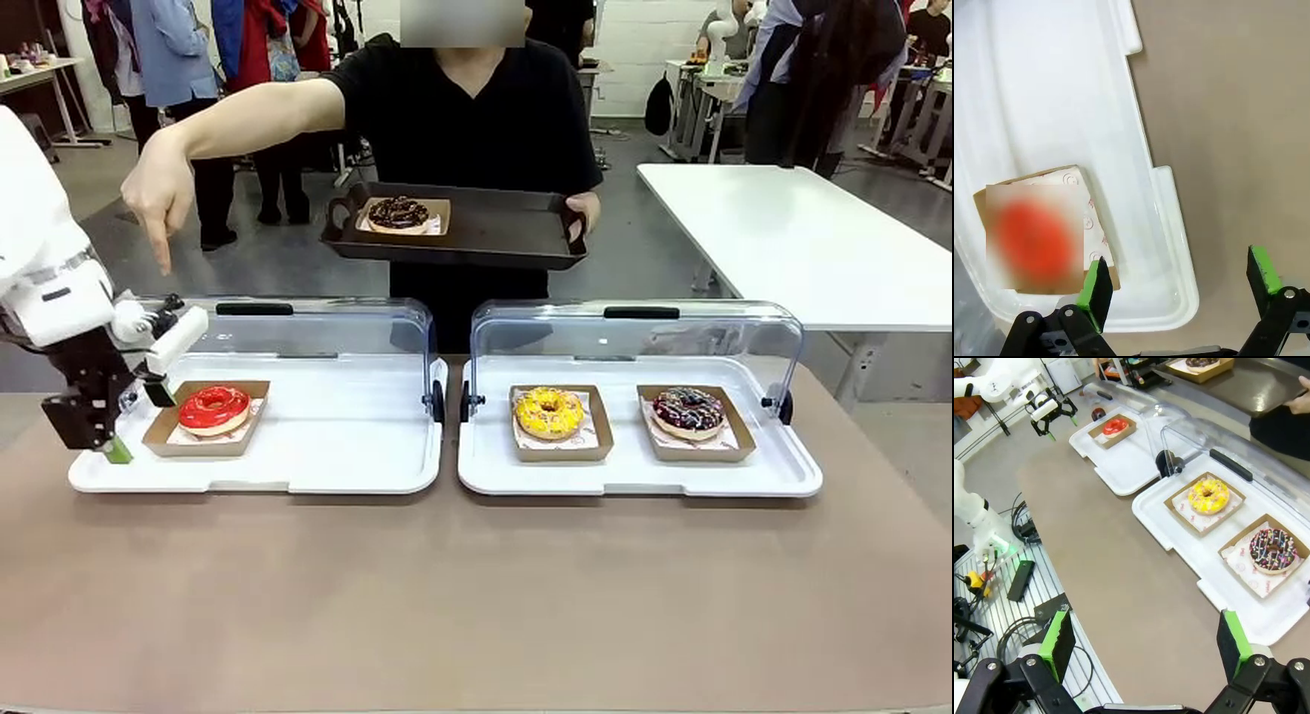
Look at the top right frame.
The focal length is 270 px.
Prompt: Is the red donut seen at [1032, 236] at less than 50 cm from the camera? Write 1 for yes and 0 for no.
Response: 1

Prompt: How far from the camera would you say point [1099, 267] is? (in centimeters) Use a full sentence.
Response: From the viewpoint of this photo, point [1099, 267] is 13.1 cm away.

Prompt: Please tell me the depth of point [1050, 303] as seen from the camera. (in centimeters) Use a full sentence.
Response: As far as I can tell, point [1050, 303] is 29.5 cm from the camera.

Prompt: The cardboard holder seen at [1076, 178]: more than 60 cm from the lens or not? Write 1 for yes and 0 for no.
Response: 0

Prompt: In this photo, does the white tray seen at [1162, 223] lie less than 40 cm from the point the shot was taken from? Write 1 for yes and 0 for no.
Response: 1

